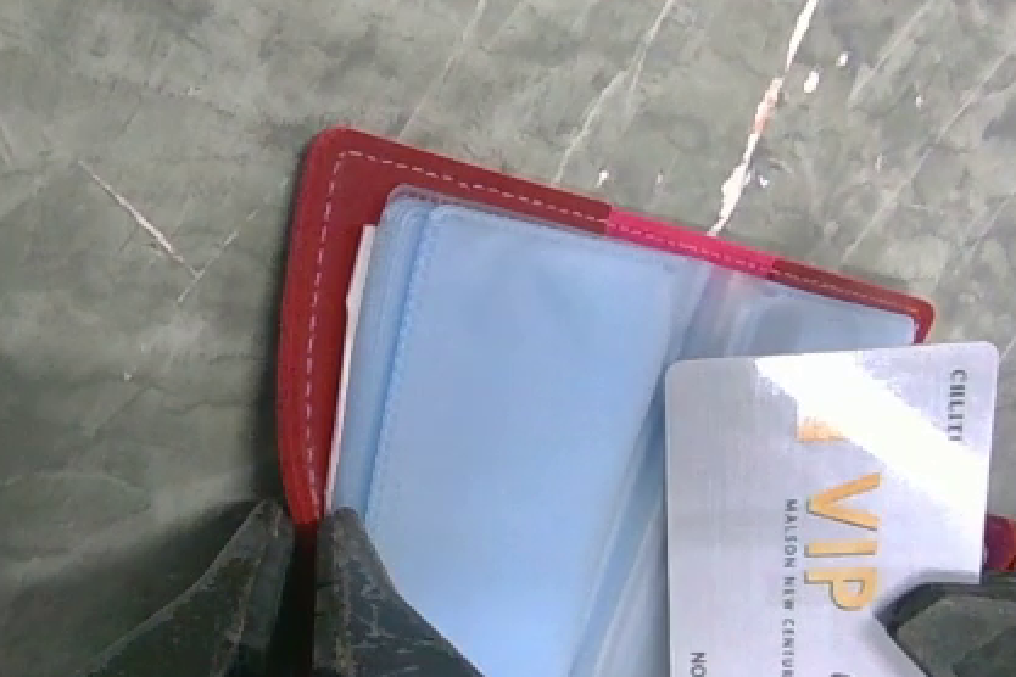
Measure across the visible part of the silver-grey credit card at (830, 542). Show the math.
True span ≈ 5.5 cm
Endpoints: (668, 529), (979, 555)
Apparent span = √((979 - 668)² + (555 - 529)²) = 312 px
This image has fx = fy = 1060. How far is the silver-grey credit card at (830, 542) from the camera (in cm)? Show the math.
Depth = focal length × true span / apparent span = 1060 × 5.5 / 312 = 18.7 cm
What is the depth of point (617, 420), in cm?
18.0
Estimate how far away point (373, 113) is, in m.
0.145
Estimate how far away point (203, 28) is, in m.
0.128
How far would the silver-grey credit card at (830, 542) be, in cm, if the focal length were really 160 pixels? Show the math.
Depth = focal length × true span / apparent span = 160 × 5.5 / 312 = 2.8 cm
